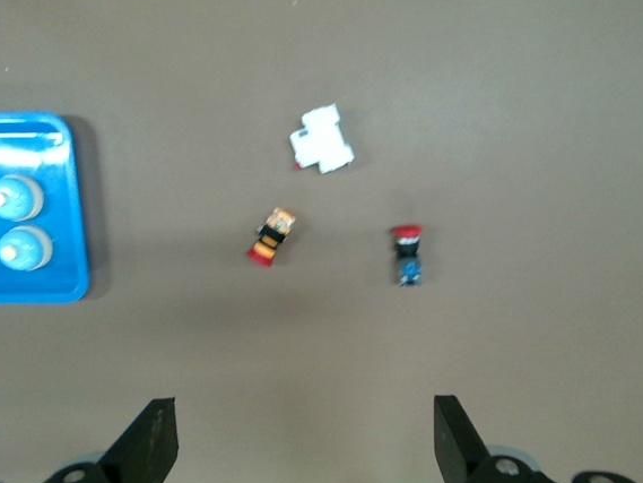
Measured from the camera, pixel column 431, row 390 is 25.3 in away.
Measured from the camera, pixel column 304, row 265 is 24.6 in away.
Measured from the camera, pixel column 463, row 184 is 23.1 in away.
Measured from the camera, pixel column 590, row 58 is 21.5 in away.
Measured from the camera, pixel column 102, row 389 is 27.0 in away.
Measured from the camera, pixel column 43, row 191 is 24.9 in away.
